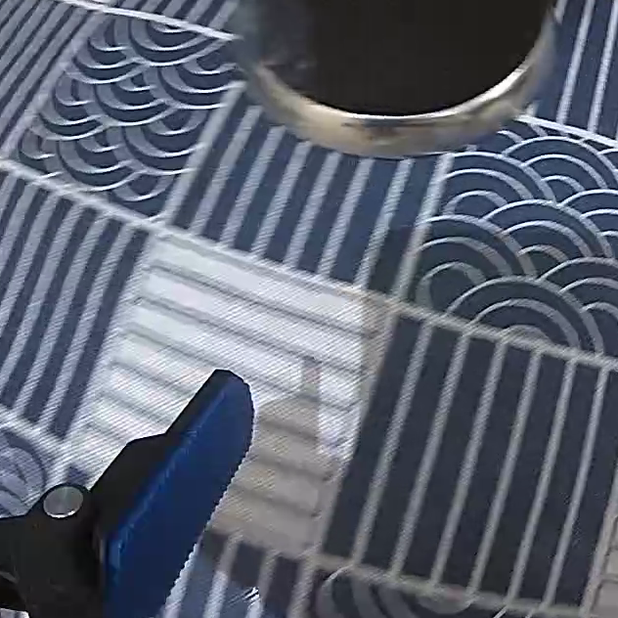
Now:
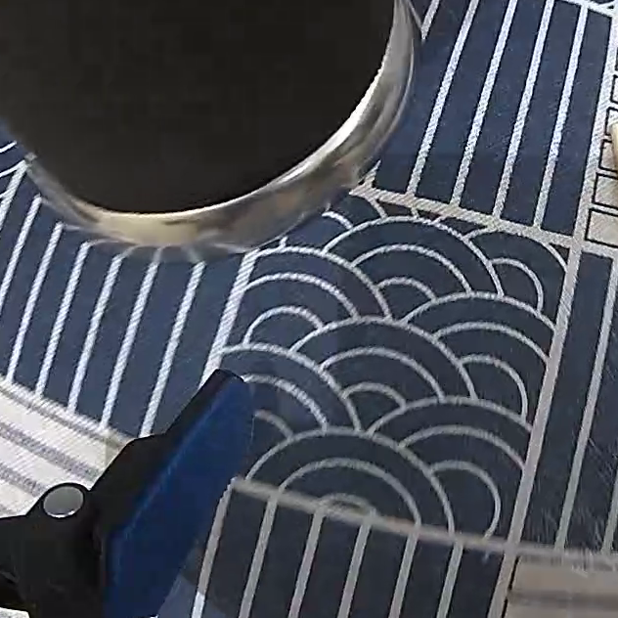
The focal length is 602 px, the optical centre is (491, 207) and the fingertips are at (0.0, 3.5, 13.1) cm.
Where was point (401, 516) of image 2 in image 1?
[563, 344]
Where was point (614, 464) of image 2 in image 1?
out of view
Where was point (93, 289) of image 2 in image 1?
[311, 176]
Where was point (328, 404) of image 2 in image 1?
[509, 260]
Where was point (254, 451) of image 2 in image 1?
[453, 293]
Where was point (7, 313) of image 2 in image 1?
[225, 194]
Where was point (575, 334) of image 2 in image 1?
out of view
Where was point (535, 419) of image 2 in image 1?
out of view
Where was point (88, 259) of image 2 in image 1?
[310, 153]
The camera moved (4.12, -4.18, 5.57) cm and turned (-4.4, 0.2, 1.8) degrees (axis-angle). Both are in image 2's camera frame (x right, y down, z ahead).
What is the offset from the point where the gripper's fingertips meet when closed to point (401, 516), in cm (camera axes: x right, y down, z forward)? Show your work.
In image 1: (563, 344)
Lens distortion: too large to triangulate
Depth by eye ≈ 11.8 cm
Right of the camera ≈ -2.0 cm
Down from the camera ≈ 6.8 cm
From the fingertips = (right, down, depth) − fingertips = (-2.0, 6.8, 11.8) − (0.0, 3.5, 13.1) = (-2.0, 3.3, -1.3) cm
Between the fingers? no
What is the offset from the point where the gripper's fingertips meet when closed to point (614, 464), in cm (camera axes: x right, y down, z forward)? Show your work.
In image 1: out of view, so can't triangulate
Depth by eye ≈ 12.9 cm
Right of the camera ≈ 2.9 cm
Down from the camera ≈ 6.0 cm
From the fingertips = (right, down, depth) − fingertips = (2.9, 6.0, 12.9) − (0.0, 3.5, 13.1) = (2.9, 2.5, -0.2) cm
Between the fingers? no
